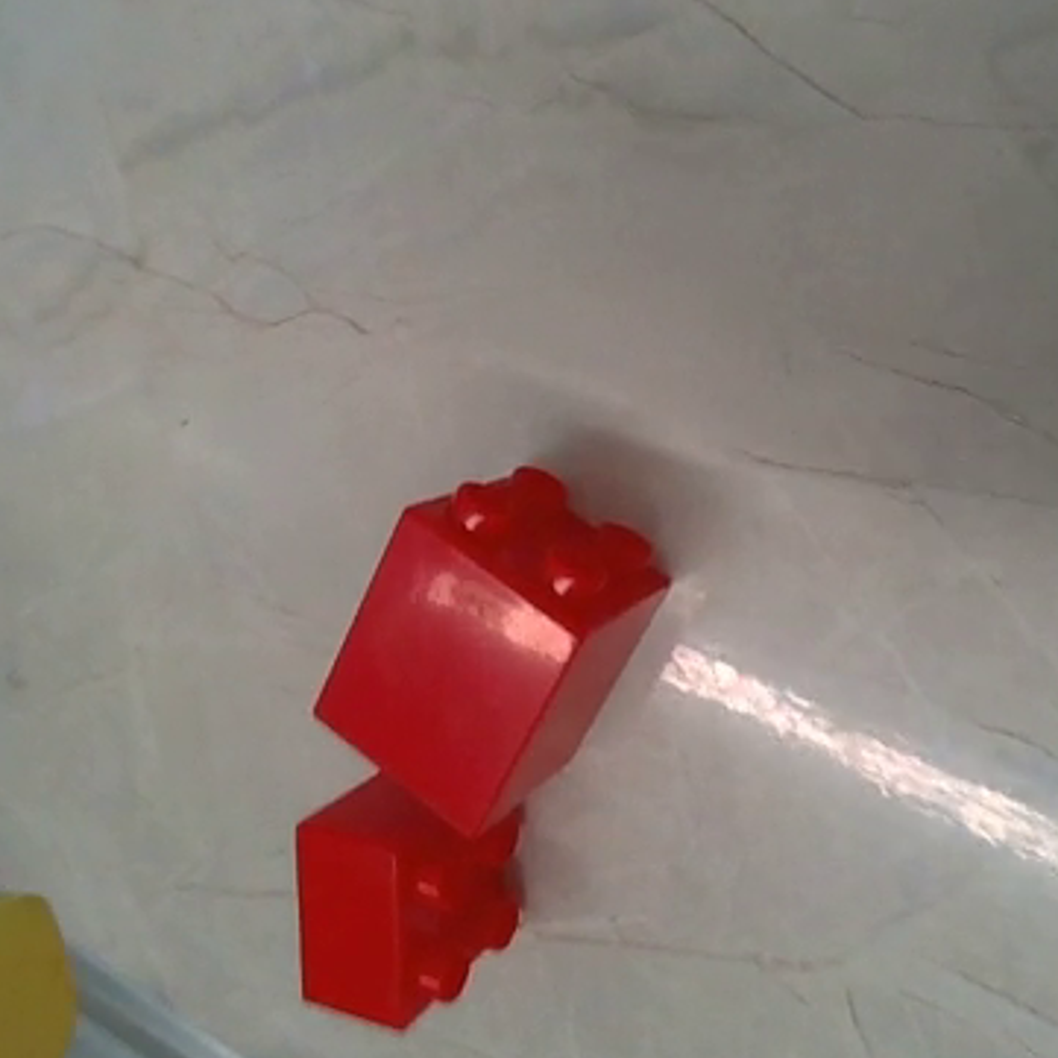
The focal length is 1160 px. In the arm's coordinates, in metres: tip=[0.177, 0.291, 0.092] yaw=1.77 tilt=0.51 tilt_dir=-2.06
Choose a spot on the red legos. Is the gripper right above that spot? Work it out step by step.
Red legos: at (487, 657)
Going straight down, the gripper lands at: (853, 675)
Gap right in the picture ≈ -0.044 m
Gap up in the picture ≈ 0.007 m
Picture right, in the arm's axes = (cos(yaw), sin(yaw)) = (cos(1.77), sin(1.77)) = (-0.198, 0.980)
Picture up, in the arm's axes = (-sin(yaw), cos(yaw)) = (-0.980, -0.198)
Move = gap right * picture right + gap up * picture up = -0.044 * (-0.198, 0.980) + 0.007 * (-0.980, -0.198) = (0.002, -0.045) m
Goal = tip + move = (0.177, 0.291) + (0.002, -0.045) = (0.179, 0.246) m
Distance to move = sqrt(0.002^2 + (-0.045)^2) = 0.045 m
Lined up (within 0.02 m)? 0.045 >= 0.02, so no
